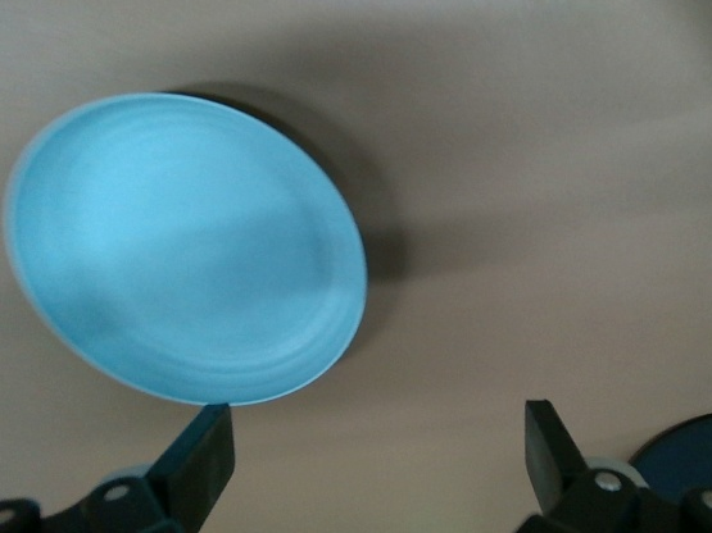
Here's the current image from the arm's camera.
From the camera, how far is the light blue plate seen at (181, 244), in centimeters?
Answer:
29.5 centimeters
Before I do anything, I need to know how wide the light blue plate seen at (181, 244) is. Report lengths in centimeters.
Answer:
20.4 centimeters
